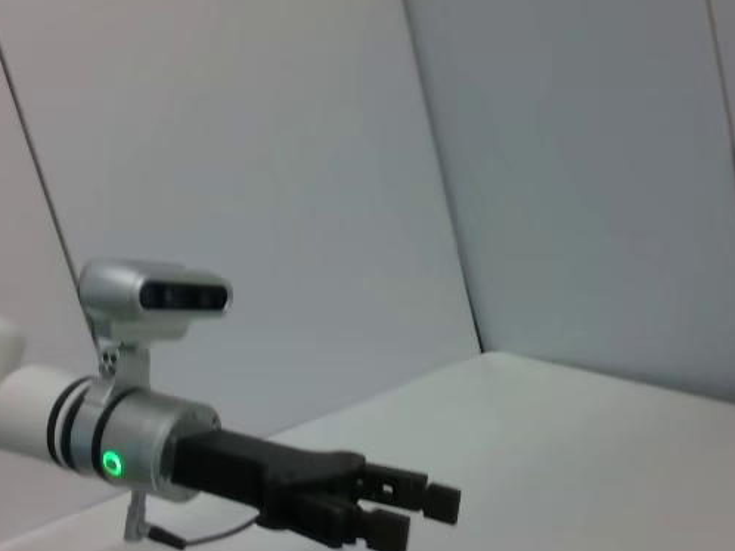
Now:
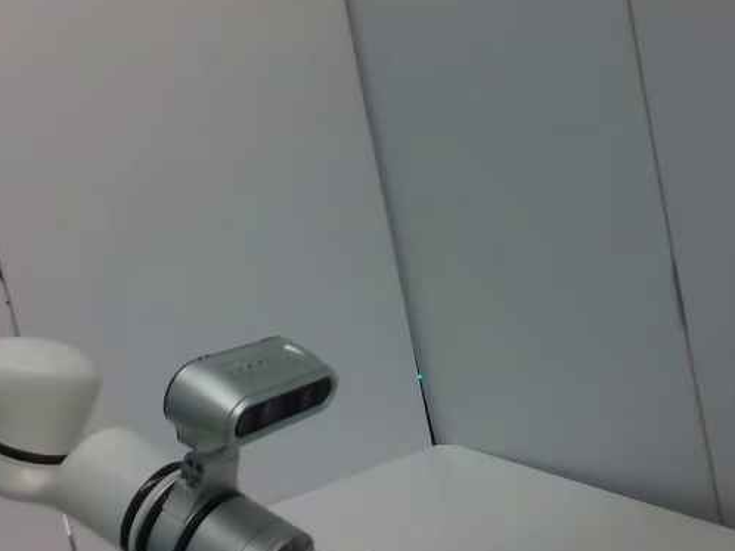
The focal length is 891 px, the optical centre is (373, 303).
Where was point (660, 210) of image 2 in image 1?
[715, 91]
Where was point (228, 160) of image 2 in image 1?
[262, 70]
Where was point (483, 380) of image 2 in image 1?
[530, 284]
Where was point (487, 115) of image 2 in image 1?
[529, 6]
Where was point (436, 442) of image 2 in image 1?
[484, 350]
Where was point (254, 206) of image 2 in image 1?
[291, 116]
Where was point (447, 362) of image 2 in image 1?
[493, 269]
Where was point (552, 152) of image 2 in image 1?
[599, 39]
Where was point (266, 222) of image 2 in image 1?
[304, 133]
